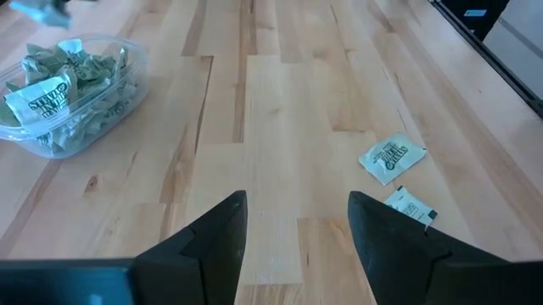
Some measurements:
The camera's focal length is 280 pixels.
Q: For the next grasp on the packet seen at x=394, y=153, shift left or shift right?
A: right
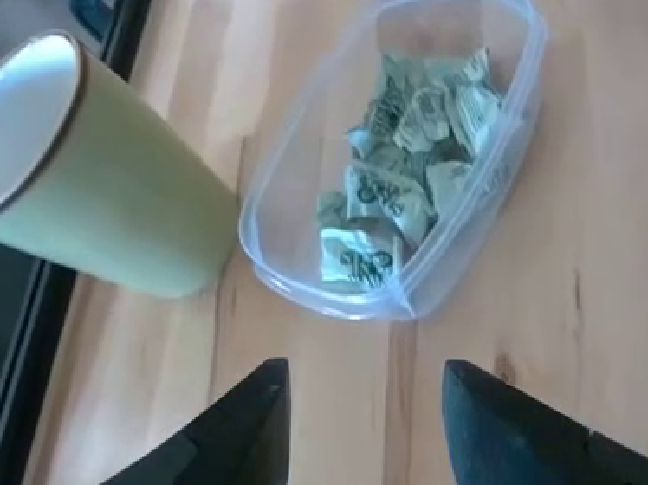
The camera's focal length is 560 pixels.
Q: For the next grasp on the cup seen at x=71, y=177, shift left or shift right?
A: left
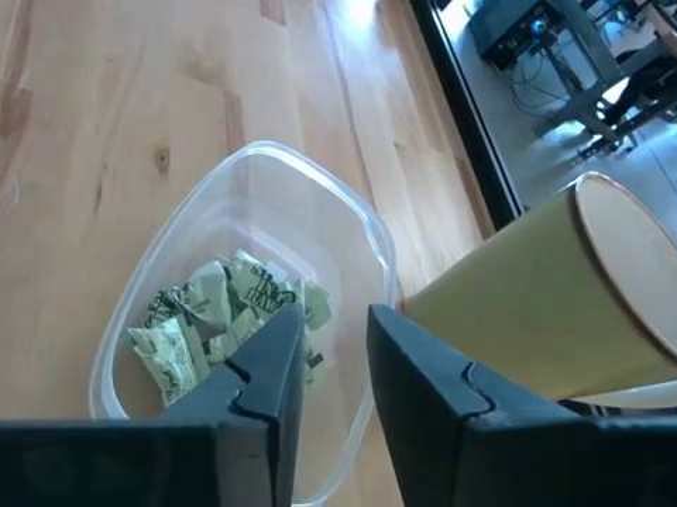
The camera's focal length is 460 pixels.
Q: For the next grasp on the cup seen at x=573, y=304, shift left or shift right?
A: right
